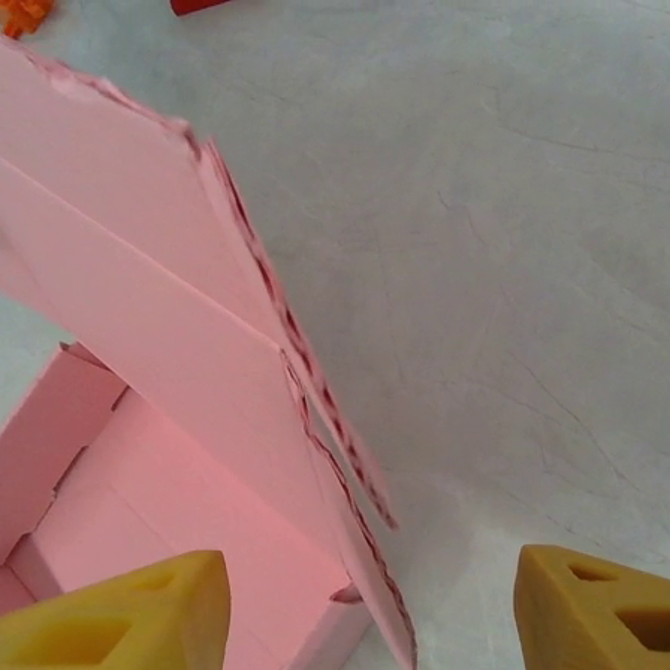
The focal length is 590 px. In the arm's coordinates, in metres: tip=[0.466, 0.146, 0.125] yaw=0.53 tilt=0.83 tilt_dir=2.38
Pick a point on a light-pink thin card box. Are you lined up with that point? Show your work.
Light-pink thin card box: pixel (74, 497)
Spot straight below the gripper: (470, 570)
Error right in the image ~ -0.174 m
Error up in the image ~ 0.032 m
Image right, in the arm's axes = (cos(yaw), sin(yaw)) = (cos(0.53), sin(0.53)) = (0.863, 0.506)
Image up, in the arm's axes = (-sin(yaw), cos(yaw)) = (-0.506, 0.863)
Move = error right * image right + error up * image up = -0.174 * (0.863, 0.506) + 0.032 * (-0.506, 0.863) = (-0.166, -0.060) m
Goal = tip + move = (0.466, 0.146) + (-0.166, -0.060) = (0.300, 0.086) m
Distance to move = sqrt((-0.166)**2 + (-0.060)**2) = 0.177 m
Lined up (within 0.02 m)? 0.177 >= 0.02, so no
